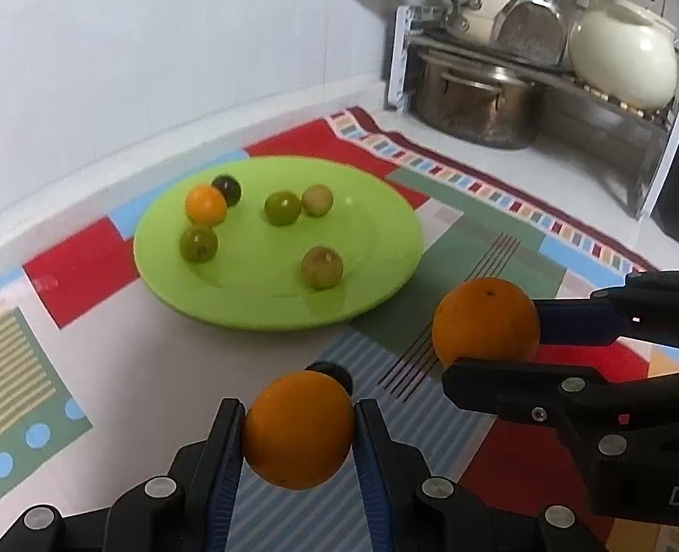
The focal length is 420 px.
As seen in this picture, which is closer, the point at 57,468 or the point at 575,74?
the point at 57,468

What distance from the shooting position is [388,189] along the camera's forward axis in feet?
1.184

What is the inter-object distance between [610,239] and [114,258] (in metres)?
0.487

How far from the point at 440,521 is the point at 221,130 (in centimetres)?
39.6

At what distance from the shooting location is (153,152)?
33.7 cm

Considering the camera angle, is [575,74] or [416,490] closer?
[416,490]

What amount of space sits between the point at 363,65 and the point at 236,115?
9.17 inches

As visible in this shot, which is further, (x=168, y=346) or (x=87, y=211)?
(x=87, y=211)

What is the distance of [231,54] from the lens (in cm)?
36.0

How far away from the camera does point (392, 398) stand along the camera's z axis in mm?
225

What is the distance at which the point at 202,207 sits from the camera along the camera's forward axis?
31.2cm

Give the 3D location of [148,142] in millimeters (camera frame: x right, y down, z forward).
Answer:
(-170, -125, 334)

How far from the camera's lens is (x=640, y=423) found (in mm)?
81

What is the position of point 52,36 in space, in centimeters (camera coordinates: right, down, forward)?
(-20.3, -18.3, 21.2)

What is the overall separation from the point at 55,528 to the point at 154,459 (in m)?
0.144

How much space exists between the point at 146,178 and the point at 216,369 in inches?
8.00

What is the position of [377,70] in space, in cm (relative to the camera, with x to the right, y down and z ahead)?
(6.2, -30.7, 56.3)

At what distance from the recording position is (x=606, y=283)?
1.071 ft

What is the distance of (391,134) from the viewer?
50.4 cm

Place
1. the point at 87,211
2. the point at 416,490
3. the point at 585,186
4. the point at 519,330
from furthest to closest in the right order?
1. the point at 585,186
2. the point at 87,211
3. the point at 519,330
4. the point at 416,490

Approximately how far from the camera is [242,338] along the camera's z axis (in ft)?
0.815

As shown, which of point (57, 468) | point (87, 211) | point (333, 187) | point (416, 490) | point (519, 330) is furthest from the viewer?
point (333, 187)

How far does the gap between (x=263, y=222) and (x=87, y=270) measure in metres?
0.148
